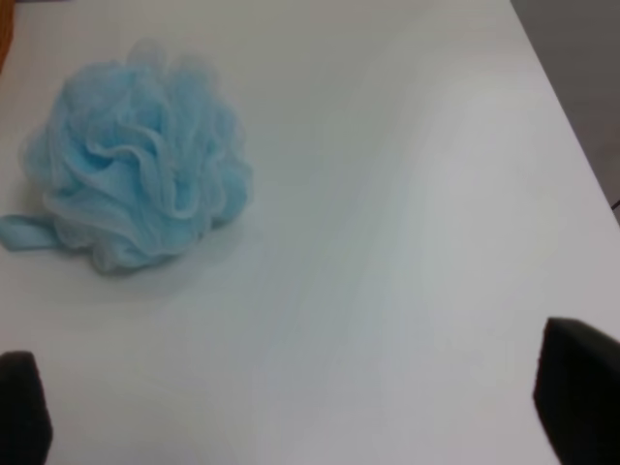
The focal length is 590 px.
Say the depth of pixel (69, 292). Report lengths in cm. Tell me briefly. The z-distance from the camera to pixel (69, 292) is 28.4 cm.
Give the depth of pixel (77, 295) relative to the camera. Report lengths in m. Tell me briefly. The camera is separated from pixel (77, 295) by 0.283 m.
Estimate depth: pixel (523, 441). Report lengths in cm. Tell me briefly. Looking through the camera, pixel (523, 441) is about 25.8 cm away.
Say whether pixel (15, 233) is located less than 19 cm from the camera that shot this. no
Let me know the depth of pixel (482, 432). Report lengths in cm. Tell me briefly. Looking through the camera, pixel (482, 432) is about 26.0 cm away.
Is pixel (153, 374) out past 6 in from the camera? yes
